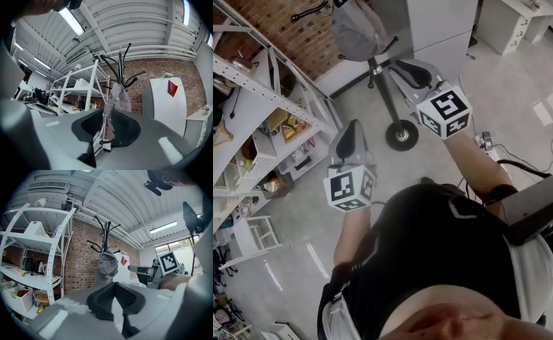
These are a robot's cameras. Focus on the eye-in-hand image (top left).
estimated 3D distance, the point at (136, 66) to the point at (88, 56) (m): 1.48
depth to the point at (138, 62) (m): 1.24
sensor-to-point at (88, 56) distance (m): 1.45
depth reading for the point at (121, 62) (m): 0.42
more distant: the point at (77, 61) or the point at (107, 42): point at (77, 61)
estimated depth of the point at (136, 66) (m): 1.23
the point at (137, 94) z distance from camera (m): 0.98
